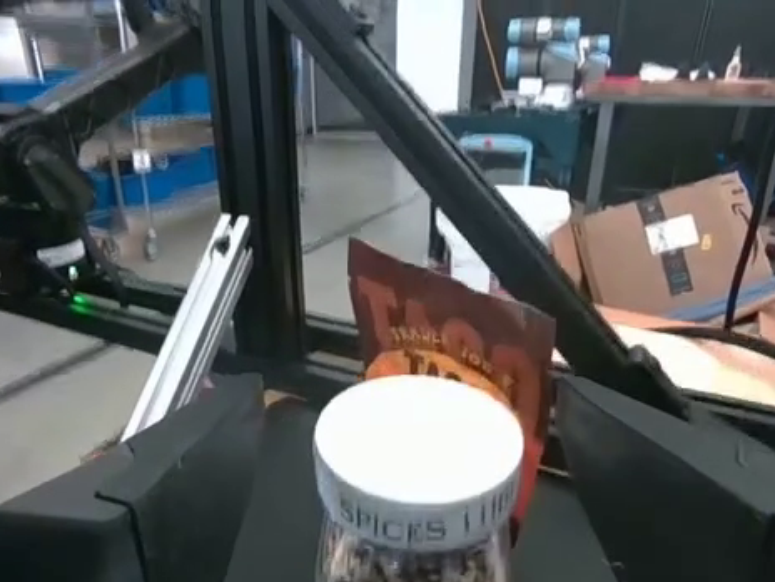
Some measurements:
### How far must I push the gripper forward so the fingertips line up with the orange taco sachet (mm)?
about 57 mm

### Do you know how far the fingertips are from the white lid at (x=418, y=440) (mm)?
about 11 mm

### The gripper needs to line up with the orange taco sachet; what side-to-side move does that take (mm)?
right 15 mm

